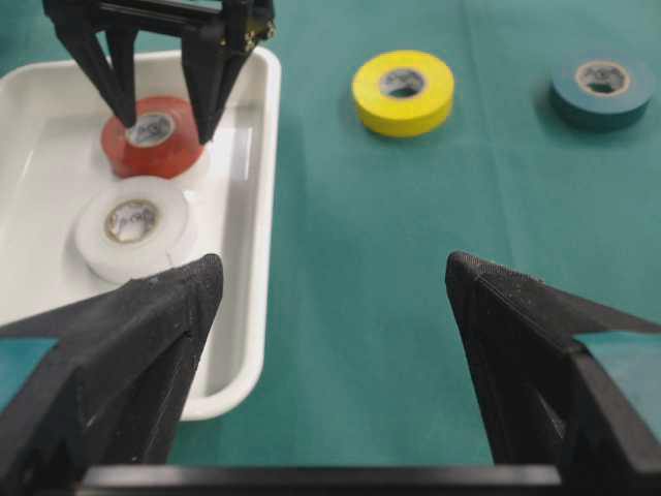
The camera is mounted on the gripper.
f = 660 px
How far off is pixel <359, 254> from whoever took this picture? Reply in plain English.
The distance between the lens and pixel <359, 254> is 43.4cm.
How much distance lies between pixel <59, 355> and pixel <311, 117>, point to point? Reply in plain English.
The straight-line distance between pixel <59, 355> and pixel <311, 117> is 43.5cm.
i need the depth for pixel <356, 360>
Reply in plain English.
The depth of pixel <356, 360> is 39.0cm.
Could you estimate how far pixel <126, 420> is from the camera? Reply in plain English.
Pixel <126, 420> sits 13.0cm from the camera.
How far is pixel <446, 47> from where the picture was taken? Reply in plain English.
Pixel <446, 47> sits 54.6cm from the camera.
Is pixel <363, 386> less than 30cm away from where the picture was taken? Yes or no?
No.
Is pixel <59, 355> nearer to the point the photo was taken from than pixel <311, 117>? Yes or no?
Yes.
